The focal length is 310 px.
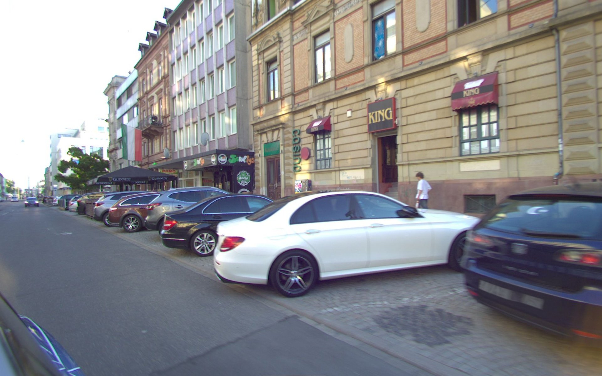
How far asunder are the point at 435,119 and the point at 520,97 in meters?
2.39

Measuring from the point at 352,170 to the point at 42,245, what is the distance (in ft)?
36.7

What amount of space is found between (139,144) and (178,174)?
7.61 m

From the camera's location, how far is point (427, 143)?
35.1 ft

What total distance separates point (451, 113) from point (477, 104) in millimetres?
772

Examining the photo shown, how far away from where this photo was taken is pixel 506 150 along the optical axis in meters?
8.82

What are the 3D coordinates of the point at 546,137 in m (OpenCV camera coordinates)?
(6.58, -1.28, 8.24)

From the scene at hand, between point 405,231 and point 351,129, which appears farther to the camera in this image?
point 351,129

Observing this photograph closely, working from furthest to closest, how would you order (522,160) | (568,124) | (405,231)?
(522,160)
(568,124)
(405,231)

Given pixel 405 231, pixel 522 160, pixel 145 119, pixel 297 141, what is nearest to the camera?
pixel 405 231

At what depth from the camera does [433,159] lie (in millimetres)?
10489

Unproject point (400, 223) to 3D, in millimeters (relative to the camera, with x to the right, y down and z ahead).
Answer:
(1583, 547, 4744)

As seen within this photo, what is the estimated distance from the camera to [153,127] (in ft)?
99.9

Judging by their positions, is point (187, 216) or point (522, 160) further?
point (522, 160)

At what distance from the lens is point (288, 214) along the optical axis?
4.54 m

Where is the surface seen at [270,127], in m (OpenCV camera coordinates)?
(-1.41, -3.10, 16.84)

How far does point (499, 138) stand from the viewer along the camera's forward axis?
915 centimetres

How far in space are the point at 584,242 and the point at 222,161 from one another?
16426 millimetres

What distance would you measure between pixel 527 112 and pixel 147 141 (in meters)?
35.1

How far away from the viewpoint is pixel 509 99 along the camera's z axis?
8852 millimetres

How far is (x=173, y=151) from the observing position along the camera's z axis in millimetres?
27400

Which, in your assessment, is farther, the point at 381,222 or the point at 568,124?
the point at 568,124

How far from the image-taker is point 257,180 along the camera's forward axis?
18281mm
